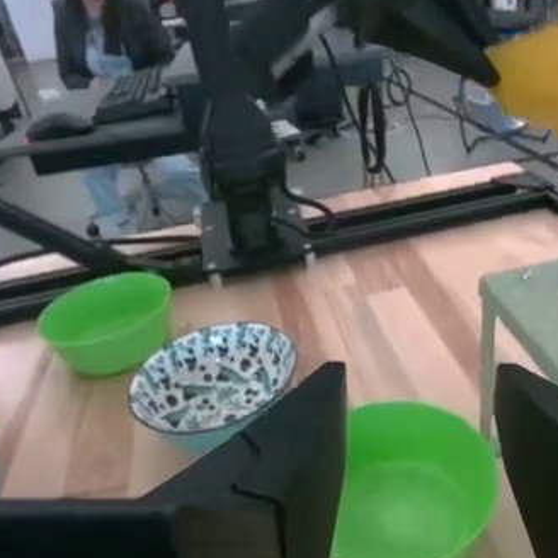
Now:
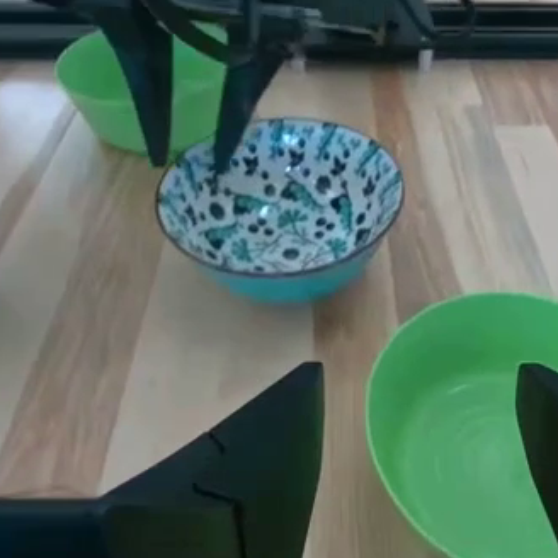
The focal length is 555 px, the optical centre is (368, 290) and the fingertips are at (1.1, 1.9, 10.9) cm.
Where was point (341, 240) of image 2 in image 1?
[265, 401]
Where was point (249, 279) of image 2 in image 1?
[201, 435]
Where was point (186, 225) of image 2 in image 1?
[151, 413]
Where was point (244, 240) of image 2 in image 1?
[194, 417]
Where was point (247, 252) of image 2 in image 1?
[198, 424]
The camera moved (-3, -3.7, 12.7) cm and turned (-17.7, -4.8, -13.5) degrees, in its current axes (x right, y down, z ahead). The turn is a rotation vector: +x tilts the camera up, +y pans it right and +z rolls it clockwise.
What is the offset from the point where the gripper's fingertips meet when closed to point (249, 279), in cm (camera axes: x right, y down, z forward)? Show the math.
Match in image 1: (201, 435)
Lens distortion: small
Without the rotation = (201, 435) rotated by (17.7, 4.8, 13.5) degrees = (245, 225)
Shift in y = 225 − 279 = -54 px
Pixels from centre = 225 − 290 = -65 px
Depth = (focal length × move down − pixels from centre × move ahead) ÷ shift = (555 × (-3.7) − (-65) × 12.7) ÷ (-54) = (-2053.5 − (-825.5)) ÷ (-54) = -1228 ÷ (-54) = 22.7 cm
Right of the camera = (x − centre x) × depth ÷ focal length = (249 − 368) × 22.7 ÷ 555 = -4.9 cm
Down from the camera = (y − centre y) × depth ÷ focal length = (279 − 290) × 22.7 ÷ 555 = -0.4 cm
Offset = (right, down, depth) − fingertips = (-4.9, -0.4, 22.7) − (1.1, 1.9, 10.9) = (-6.0, -2.3, 11.8) cm
Would the fingertips close on that exact spot? no
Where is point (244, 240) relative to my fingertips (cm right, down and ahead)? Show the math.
Match in image 1: (194, 417)
Lens distortion: small
Without the rotation = (194, 417) rotated by (17.7, 4.8, 13.5) degrees = (241, 207)
Shift in y = 207 − 240 = -33 px
Pixels from centre = 207 − 290 = -83 px
Depth = (focal length × move down − pixels from centre × move ahead) ÷ shift = (555 × (-3.7) − (-83) × 12.7) ÷ (-33) = (-2053.5 − (-1054.1)) ÷ (-33) = -999.4 ÷ (-33) = 30.3 cm
Right of the camera = (x − centre x) × depth ÷ focal length = (244 − 368) × 30.3 ÷ 555 = -6.8 cm
Down from the camera = (y − centre y) × depth ÷ focal length = (240 − 290) × 30.3 ÷ 555 = -2.7 cm
Offset = (right, down, depth) − fingertips = (-6.8, -2.7, 30.3) − (1.1, 1.9, 10.9) = (-7.9, -4.6, 19.4) cm
Would the fingertips close on that exact spot? no
